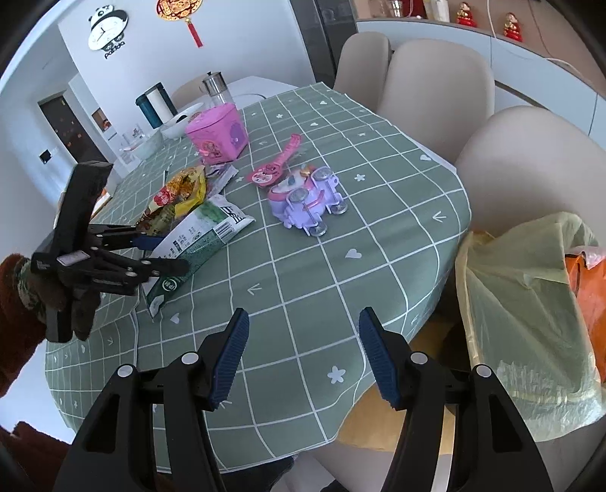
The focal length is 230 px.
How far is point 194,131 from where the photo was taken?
31.6 cm

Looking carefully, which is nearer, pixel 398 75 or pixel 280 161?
pixel 280 161

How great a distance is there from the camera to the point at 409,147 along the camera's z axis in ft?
0.923

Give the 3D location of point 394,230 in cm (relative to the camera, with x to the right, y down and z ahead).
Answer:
(8.8, -2.3, 21.5)

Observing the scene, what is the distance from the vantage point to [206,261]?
0.258m

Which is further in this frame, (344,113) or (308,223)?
(344,113)

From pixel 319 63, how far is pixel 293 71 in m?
0.293

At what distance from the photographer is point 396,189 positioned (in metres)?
0.244

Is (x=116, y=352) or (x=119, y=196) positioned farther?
(x=119, y=196)

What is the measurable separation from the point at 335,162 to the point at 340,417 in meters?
0.299

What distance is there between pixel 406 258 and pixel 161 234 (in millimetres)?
295

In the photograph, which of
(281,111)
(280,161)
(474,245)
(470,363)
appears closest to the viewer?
(470,363)

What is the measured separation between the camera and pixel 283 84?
2.066ft

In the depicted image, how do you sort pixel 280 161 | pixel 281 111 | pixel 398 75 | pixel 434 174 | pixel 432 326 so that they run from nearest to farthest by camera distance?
pixel 434 174 → pixel 280 161 → pixel 432 326 → pixel 281 111 → pixel 398 75

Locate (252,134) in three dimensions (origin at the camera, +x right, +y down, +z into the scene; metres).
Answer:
(-0.103, -0.240, 0.420)

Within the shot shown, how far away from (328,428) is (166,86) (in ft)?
7.362

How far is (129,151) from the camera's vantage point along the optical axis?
0.530 m

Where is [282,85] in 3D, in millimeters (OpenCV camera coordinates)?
(-68, -552, 617)

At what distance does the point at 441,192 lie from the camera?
222mm

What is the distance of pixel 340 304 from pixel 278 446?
0.139 m

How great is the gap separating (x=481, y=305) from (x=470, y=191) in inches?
6.23

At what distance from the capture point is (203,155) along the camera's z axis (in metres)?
0.365

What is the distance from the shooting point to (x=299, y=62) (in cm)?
158.6
